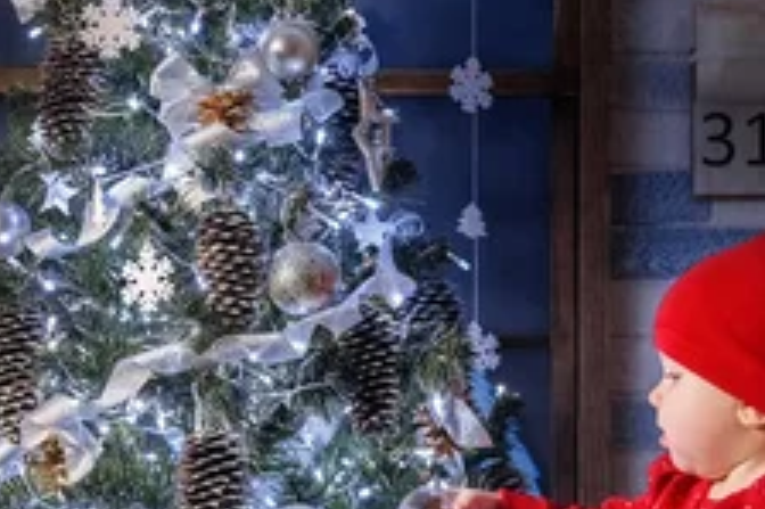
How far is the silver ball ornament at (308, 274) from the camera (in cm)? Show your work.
Endpoints: (302, 240), (302, 315)
Actual size ≈ 9.3 cm
Size in the image = 315 - 240 = 75 px
Focal length ≈ 2490 px
Distance from the camera = focal length × actual size / size in the image = 2490 × 9.3 / 75 = 308.8 cm
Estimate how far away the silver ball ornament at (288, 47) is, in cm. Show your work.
Endpoints: (289, 17), (288, 86)
Actual size ≈ 8.8 cm
Size in the image = √((289 - 288)² + (86 - 17)²) = 69 px
Distance from the camera = focal length × actual size / size in the image = 2490 × 8.8 / 69 = 317.6 cm
